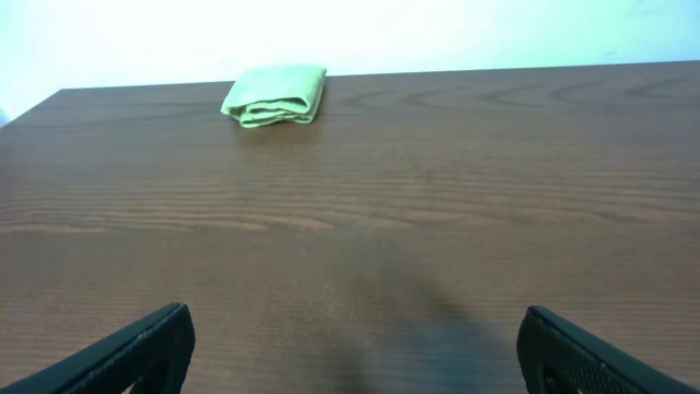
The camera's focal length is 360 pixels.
Query: how far ahead of the gripper tips is the light green cloth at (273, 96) along its axis
Roughly is fine. Don't use digits.
Result: Three hundred ninety-four millimetres.
Query: Is the light green cloth left or right of the robot hand?
Result: Left.
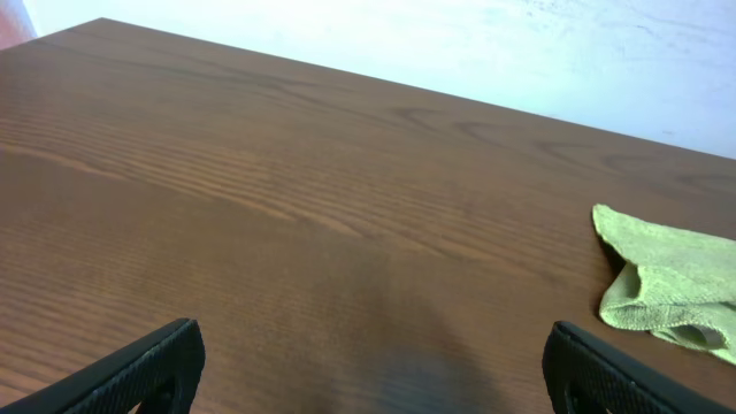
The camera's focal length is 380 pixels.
Query: how far ahead of the gripper tips is the light green cloth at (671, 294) along its axis
Roughly is fine. Don't use digits.
Result: One hundred eighty-one millimetres.
Query: Is the light green cloth left or right of the robot hand?
Result: Right.
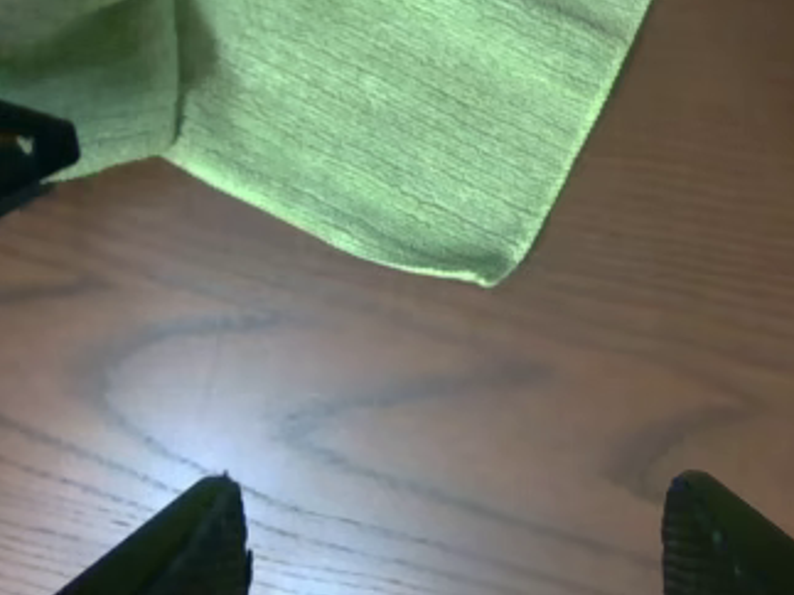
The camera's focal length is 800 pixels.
Query: how far ahead of the gripper tips is the light green cloth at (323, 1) along its axis
Roughly is fine. Don't use digits.
Result: Two hundred eighty millimetres.
Query: Is the light green cloth left or right of the robot hand?
Result: Left.
